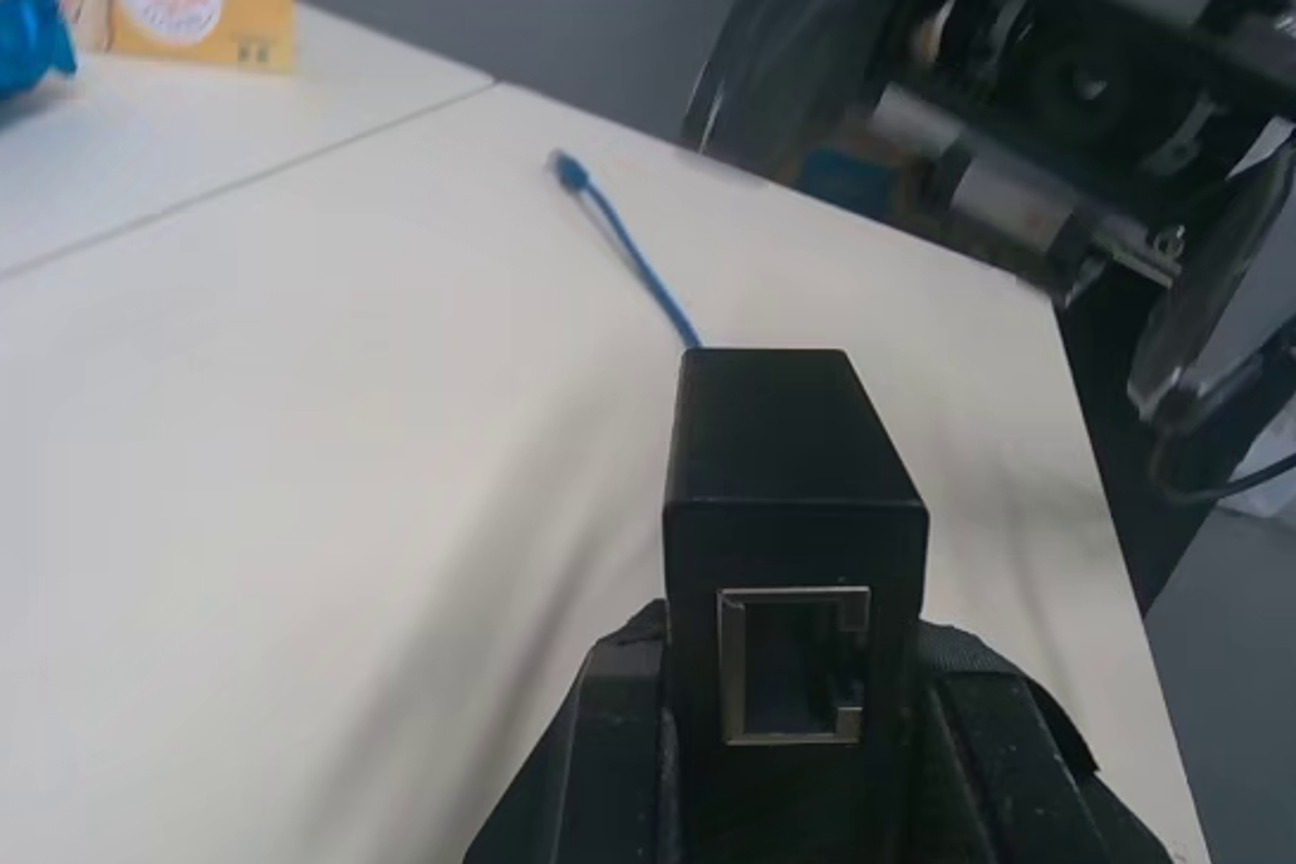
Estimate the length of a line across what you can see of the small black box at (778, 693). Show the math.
Actual size ≈ 1.9 cm
Edges: (670, 693), (907, 693)
Size in pixels = 907 - 670 = 237 px
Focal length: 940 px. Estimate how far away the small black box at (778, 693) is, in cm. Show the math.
Depth = focal length × actual size / size in pixels = 940 × 1.9 / 237 = 7.5 cm
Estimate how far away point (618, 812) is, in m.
0.065
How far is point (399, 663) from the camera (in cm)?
20.7
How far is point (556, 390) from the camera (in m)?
0.320
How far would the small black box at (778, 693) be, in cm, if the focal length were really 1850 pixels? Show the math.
Depth = focal length × actual size / size in pixels = 1850 × 1.9 / 237 = 14.8 cm
